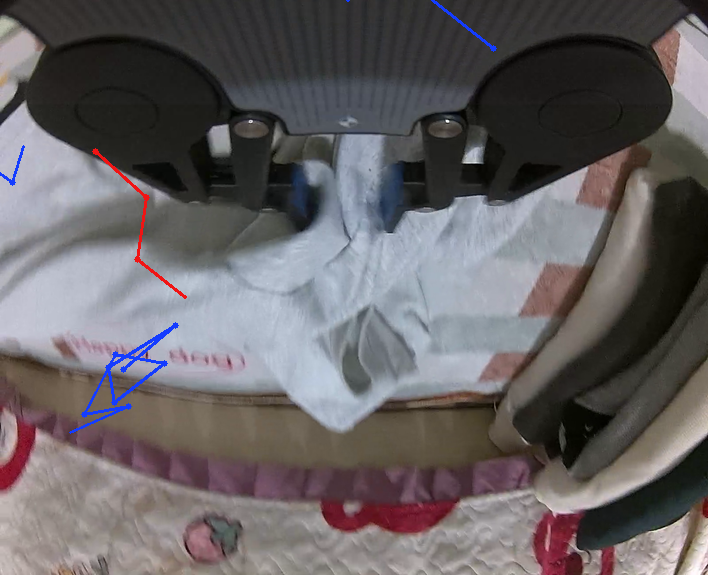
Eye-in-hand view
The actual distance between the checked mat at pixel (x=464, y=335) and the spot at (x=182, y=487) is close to three hundred eighty-seven millimetres.
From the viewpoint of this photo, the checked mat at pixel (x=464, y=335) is three hundred twenty-four millimetres away.
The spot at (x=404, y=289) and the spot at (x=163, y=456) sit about three hundred eighty millimetres from each other.
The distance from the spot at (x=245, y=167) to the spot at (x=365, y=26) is forty-nine millimetres.
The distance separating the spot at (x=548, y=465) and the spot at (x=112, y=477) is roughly five hundred sixty-two millimetres.
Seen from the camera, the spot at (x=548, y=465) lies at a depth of three hundred three millimetres.
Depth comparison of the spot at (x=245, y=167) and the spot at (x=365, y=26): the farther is the spot at (x=245, y=167).
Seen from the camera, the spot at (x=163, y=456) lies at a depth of three hundred fifty-five millimetres.
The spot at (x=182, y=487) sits three hundred thirty-three millimetres from the camera.
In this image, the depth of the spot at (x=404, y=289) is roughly two hundred forty-one millimetres.
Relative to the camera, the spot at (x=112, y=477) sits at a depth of three hundred seventeen millimetres.
